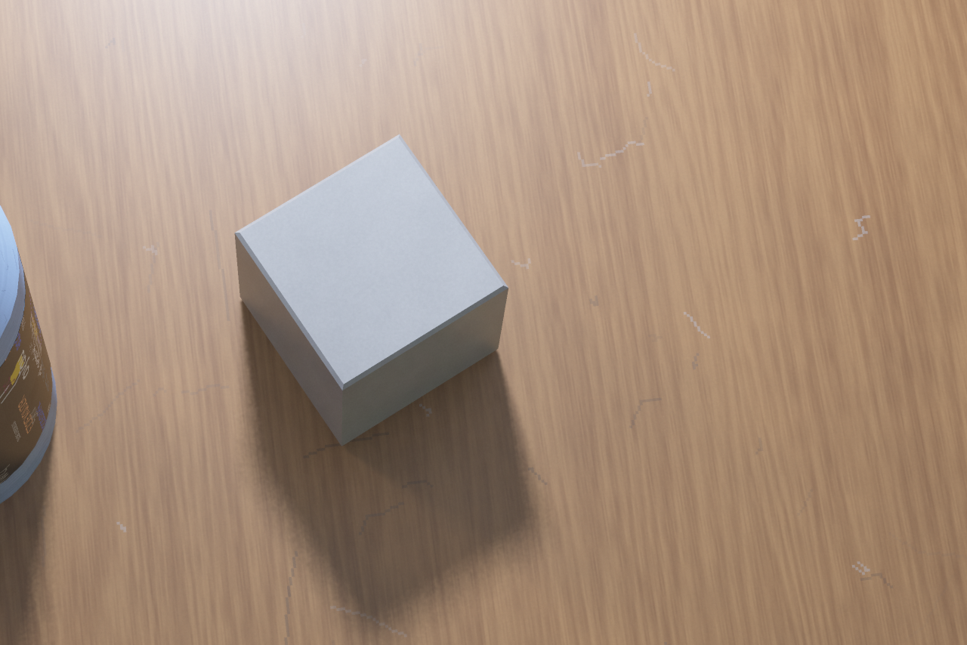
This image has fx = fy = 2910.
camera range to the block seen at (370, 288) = 0.737 metres
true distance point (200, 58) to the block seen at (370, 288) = 0.110 metres
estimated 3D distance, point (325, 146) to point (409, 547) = 0.117 metres
